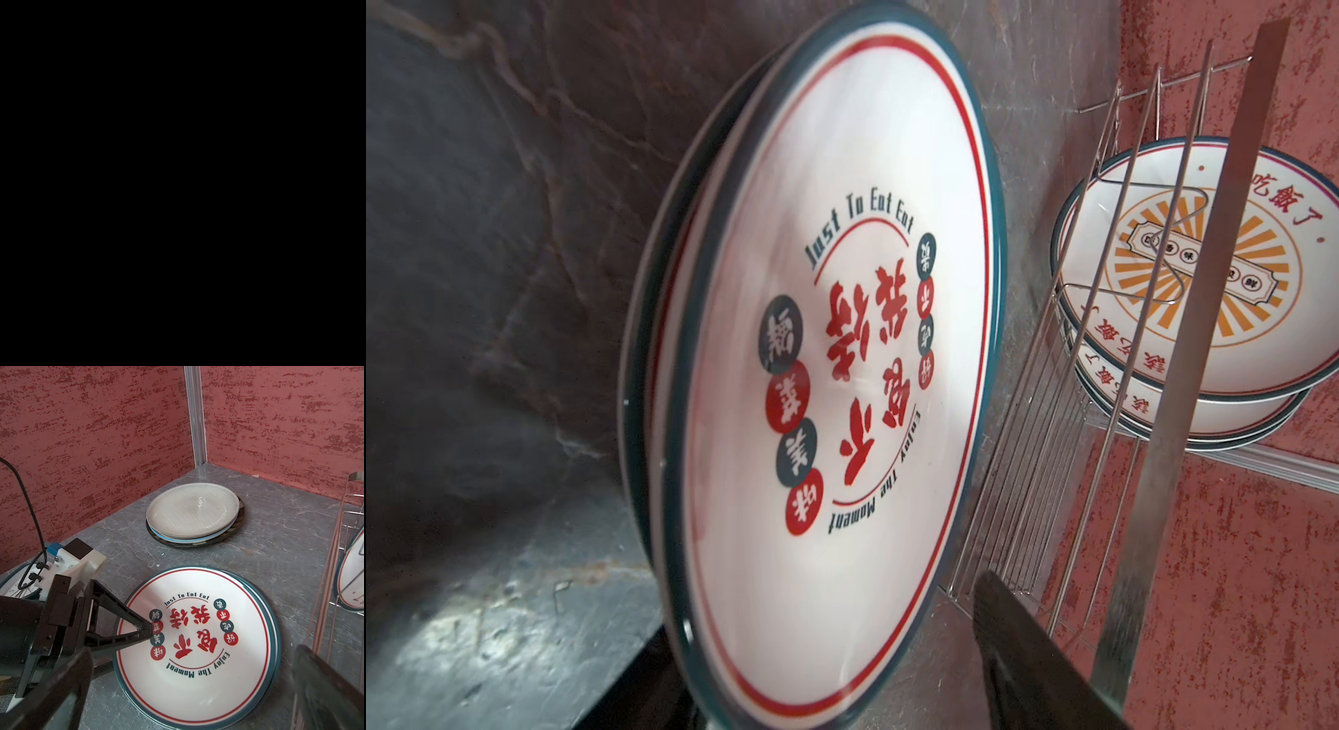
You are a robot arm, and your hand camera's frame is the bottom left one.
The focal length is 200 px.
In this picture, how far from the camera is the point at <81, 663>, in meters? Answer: roughly 0.091 meters
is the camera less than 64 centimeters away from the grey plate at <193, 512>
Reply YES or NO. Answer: YES
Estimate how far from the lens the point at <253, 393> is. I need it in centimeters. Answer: roughly 50.3 centimeters
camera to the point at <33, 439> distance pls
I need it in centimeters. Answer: roughly 44.7 centimeters
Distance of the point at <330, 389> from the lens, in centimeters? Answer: roughly 38.5 centimeters
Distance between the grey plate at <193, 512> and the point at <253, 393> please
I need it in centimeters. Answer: roughly 33.4 centimeters
